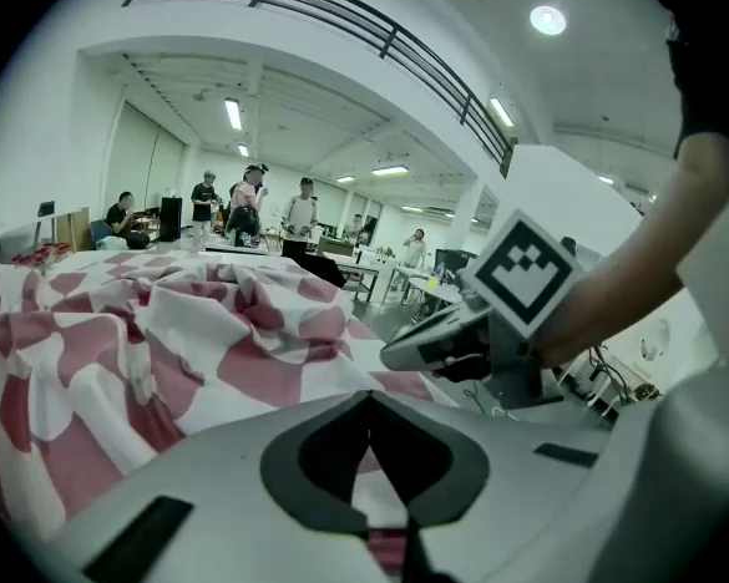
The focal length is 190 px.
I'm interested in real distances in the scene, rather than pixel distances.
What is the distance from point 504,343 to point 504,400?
6.7cm

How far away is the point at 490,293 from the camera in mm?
110

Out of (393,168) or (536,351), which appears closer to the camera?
(536,351)

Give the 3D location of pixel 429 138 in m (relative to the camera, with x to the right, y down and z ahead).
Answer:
(0.881, -2.136, 2.139)

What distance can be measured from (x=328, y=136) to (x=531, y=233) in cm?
466.1

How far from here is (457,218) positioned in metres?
3.01

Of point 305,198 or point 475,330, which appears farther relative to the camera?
point 305,198

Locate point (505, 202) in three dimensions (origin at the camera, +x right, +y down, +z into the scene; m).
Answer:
(2.798, -1.823, 3.049)

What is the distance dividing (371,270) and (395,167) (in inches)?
101.27

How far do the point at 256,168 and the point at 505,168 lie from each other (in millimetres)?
4545

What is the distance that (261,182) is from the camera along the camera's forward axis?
1.91 metres

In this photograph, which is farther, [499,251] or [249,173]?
[249,173]

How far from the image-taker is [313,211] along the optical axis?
105.79 inches

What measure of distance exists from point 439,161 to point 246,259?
4074 mm

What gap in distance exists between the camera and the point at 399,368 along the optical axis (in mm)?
183

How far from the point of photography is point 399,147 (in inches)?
123.78

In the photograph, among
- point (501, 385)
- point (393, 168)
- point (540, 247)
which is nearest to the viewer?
point (540, 247)

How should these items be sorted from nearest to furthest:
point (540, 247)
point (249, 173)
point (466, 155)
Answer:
point (540, 247), point (249, 173), point (466, 155)

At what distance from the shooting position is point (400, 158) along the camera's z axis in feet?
12.00

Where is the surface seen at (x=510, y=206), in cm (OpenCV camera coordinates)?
(283.6, -171.2, 296.1)

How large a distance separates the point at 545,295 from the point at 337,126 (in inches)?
163.28

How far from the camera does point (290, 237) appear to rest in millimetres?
2737

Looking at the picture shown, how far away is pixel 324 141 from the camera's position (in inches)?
142.28
